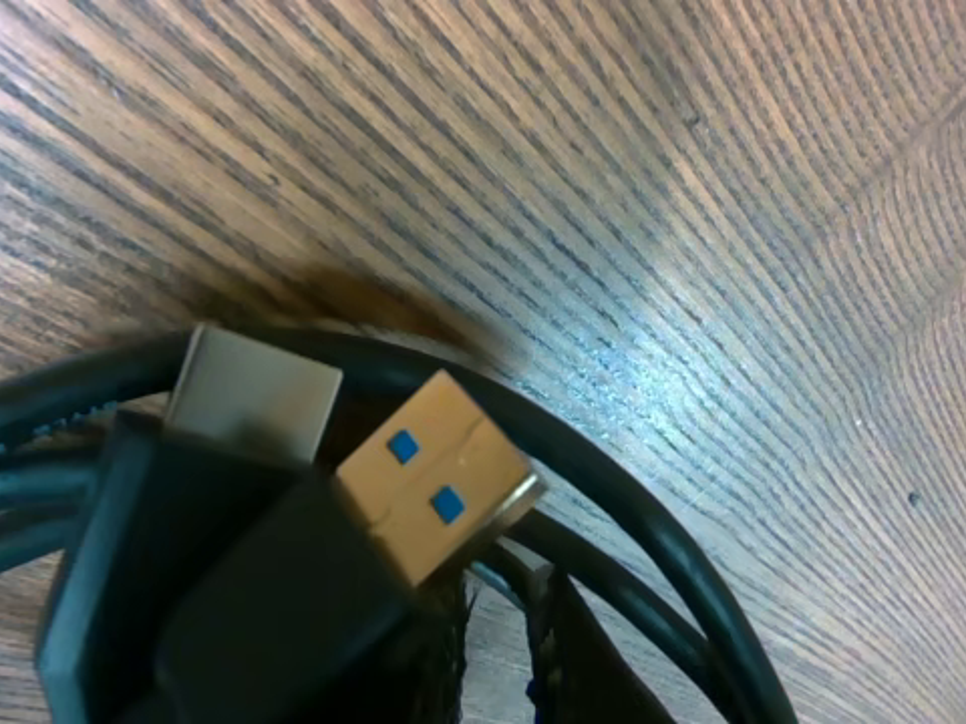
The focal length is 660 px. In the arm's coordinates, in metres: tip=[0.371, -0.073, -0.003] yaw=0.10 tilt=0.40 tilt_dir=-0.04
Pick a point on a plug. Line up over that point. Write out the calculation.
Plug: at (437, 481)
Going straight down, the gripper lands at: (496, 589)
Gap right in the picture ≈ -0.011 m
Gap up in the picture ≈ 0.033 m
Picture right, in the arm's axes = (cos(yaw), sin(yaw)) = (cos(0.10), sin(0.10)) = (0.995, 0.100)
Picture up, in the arm's axes = (-sin(yaw), cos(yaw)) = (-0.100, 0.995)
Move = gap right * picture right + gap up * picture up = -0.011 * (0.995, 0.100) + 0.033 * (-0.100, 0.995) = (-0.014, 0.032) m
Goal = tip + move = (0.371, -0.073) + (-0.014, 0.032) = (0.357, -0.041) m
Distance to move = sqrt((-0.014)^2 + 0.032^2) = 0.035 m
Lined up before the move (within 0.02 m)? 0.035 >= 0.02, so no
